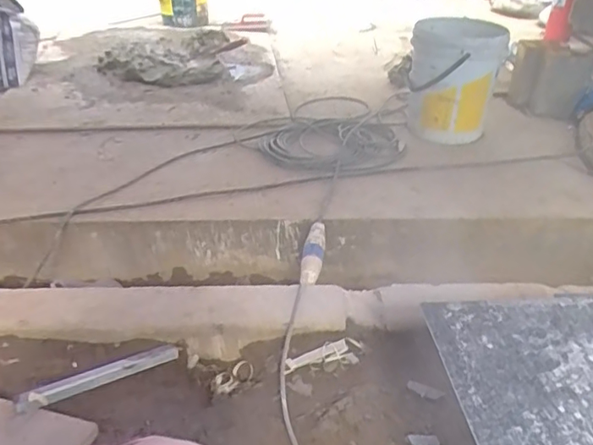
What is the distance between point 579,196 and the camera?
5.147 ft

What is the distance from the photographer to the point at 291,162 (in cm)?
163.8

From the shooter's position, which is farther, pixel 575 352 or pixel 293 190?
pixel 293 190

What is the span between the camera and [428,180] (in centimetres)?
159.2

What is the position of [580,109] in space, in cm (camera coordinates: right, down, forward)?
(109.8, -43.6, 206.3)

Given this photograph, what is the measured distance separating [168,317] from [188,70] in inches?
61.14

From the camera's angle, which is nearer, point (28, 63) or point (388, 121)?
point (388, 121)

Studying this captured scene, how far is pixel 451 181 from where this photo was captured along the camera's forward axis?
159.2 cm

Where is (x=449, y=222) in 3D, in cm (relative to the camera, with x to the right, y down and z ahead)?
(39.6, -0.1, 139.4)

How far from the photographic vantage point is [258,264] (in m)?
1.482

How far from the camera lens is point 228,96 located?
7.614 feet

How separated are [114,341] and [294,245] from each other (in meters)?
0.549

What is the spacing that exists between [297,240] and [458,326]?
0.716 metres

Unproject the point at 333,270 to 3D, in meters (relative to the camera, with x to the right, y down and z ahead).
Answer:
(0.103, 0.132, 1.505)

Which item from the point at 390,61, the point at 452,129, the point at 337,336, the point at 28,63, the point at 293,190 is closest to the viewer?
the point at 337,336

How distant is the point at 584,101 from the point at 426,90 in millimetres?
751

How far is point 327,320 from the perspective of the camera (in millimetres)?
1068

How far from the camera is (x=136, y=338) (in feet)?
3.477

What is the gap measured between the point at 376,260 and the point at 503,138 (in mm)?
730

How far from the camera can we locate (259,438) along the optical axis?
2.815 ft

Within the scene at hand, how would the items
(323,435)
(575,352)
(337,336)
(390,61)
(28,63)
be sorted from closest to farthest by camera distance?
1. (575,352)
2. (323,435)
3. (337,336)
4. (28,63)
5. (390,61)

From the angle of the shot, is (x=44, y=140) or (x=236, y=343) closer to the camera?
(x=236, y=343)

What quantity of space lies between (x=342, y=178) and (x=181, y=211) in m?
0.478
